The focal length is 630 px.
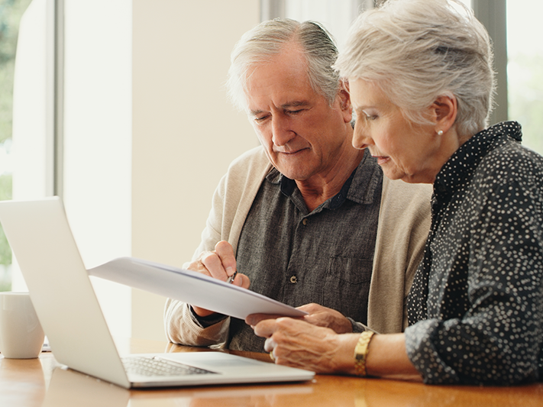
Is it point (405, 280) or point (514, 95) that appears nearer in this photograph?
point (405, 280)

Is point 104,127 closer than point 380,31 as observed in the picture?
No

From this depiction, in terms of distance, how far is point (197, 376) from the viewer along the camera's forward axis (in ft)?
3.13

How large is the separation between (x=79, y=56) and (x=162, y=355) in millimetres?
2421

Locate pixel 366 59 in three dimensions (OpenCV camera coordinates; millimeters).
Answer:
(173, -262, 1139)

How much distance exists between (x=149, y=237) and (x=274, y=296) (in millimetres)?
1115

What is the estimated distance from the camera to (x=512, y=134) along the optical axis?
110 centimetres

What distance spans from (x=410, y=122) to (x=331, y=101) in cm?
54

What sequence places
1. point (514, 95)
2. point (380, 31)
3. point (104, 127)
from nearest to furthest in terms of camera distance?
point (380, 31) < point (514, 95) < point (104, 127)

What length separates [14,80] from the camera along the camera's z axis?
136 inches

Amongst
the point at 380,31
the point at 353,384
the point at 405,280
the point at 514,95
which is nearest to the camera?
the point at 353,384

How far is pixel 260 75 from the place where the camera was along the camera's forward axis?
5.34ft

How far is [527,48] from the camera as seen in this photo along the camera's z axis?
7.20ft

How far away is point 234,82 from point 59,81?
207 centimetres

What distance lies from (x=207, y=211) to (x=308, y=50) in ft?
4.17

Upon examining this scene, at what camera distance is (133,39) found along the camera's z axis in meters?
2.66

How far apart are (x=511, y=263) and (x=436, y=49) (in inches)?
16.6

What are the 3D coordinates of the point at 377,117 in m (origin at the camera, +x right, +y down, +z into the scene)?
(0.20, -0.16, 1.20)

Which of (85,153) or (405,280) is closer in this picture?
(405,280)

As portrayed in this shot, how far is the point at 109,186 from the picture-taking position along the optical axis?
286 centimetres

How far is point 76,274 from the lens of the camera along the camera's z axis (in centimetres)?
90

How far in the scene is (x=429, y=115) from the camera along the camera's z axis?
1.14m

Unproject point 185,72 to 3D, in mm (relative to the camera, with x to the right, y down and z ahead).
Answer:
(-375, -573, 2767)
